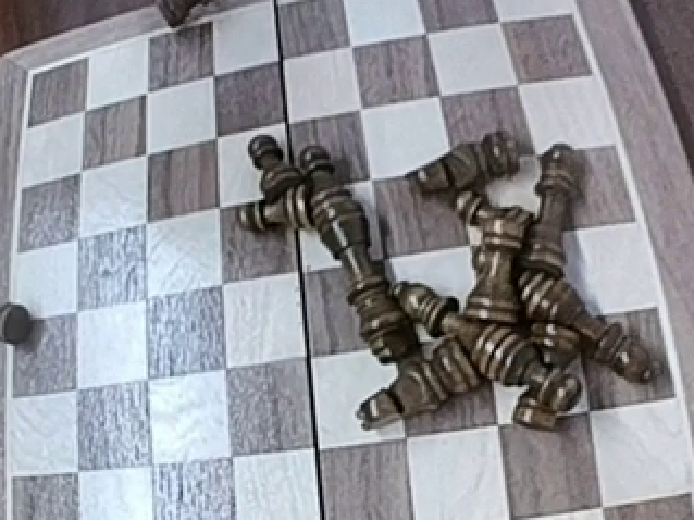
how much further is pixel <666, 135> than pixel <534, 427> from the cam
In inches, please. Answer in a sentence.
Pixel <666, 135> sits 1.4in further back.
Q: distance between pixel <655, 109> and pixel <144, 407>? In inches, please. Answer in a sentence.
The distance is about 8.5in.
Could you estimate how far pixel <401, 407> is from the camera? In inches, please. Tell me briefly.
Approximately 8.7in.
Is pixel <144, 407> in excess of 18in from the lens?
no
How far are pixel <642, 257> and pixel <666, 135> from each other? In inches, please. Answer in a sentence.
I get 2.0in.
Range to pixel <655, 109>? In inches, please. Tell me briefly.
Close to 10.1in.
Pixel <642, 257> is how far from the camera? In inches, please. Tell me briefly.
Looks like 9.4in.
